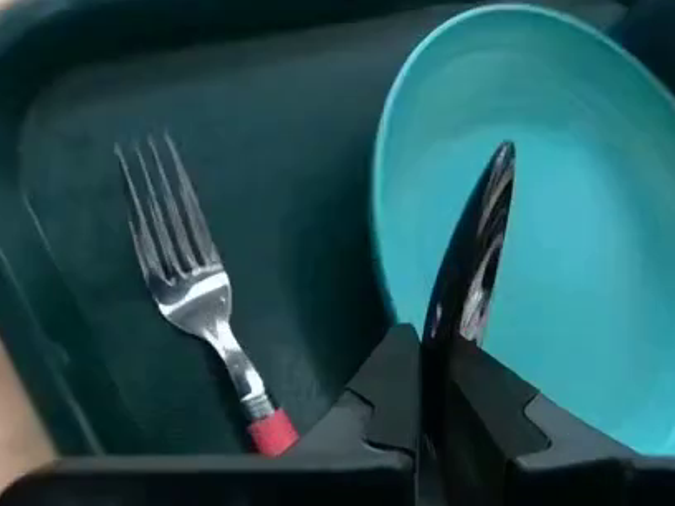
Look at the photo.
Which object, the spot at (636,369) or the spot at (101,437), has more distance to the camera? -> The spot at (636,369)
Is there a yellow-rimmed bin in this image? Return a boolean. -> False
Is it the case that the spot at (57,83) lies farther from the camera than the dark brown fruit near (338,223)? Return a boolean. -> Can't see any dark brown fruit
Find the round green plastic plate and give the pixel. -> (601,255)
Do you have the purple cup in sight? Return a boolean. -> False
